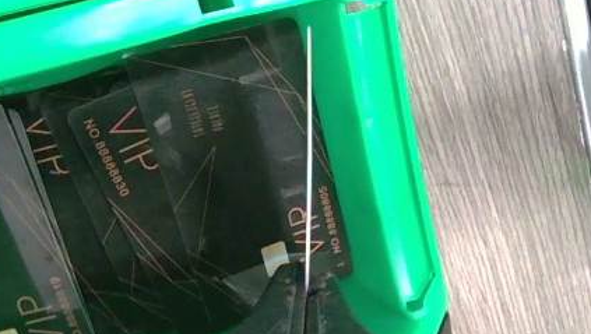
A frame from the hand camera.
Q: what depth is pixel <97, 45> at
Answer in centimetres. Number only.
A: 11.6
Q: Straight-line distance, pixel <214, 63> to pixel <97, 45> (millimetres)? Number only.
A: 66
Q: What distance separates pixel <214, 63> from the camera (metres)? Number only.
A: 0.181
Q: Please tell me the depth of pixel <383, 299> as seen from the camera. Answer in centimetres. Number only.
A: 19.3
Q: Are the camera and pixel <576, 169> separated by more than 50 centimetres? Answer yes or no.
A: no
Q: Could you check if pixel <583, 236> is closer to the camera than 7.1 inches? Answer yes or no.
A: no
